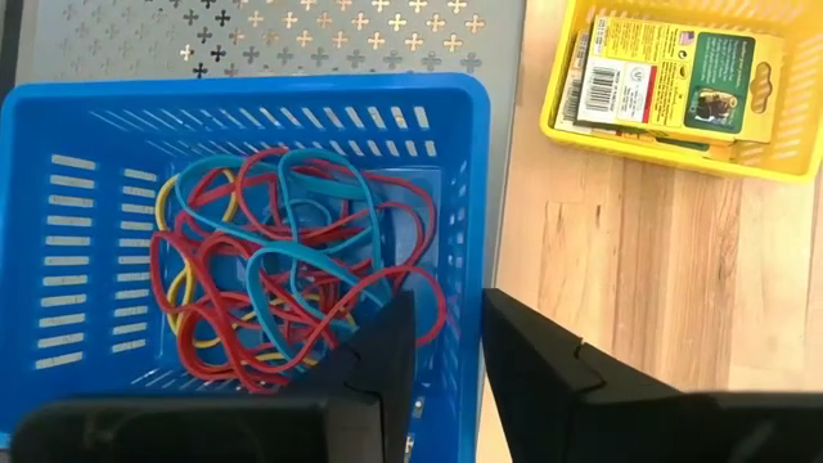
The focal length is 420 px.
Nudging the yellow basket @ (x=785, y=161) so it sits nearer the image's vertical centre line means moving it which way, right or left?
left
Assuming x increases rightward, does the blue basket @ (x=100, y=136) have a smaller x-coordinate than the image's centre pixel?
yes
